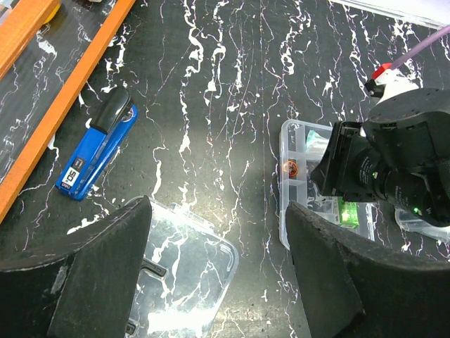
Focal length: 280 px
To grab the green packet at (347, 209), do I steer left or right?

Right

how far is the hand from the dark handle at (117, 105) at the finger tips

Around 24.8 centimeters

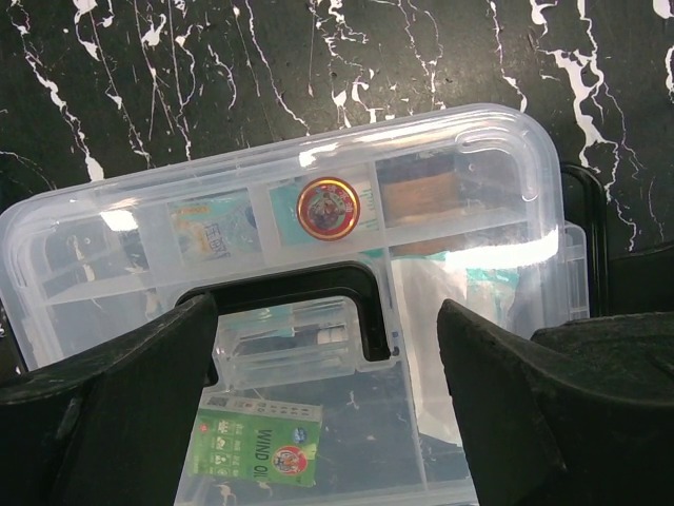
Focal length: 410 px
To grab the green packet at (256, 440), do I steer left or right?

Left

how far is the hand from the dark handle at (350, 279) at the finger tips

Around 1.4 centimeters

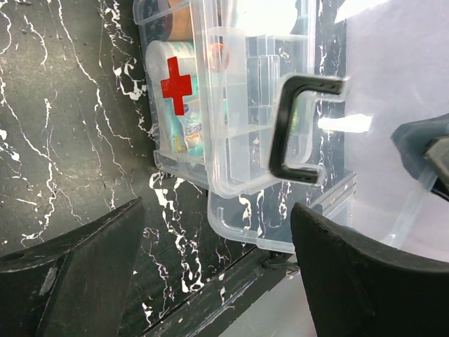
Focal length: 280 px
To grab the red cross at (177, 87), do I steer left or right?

Left

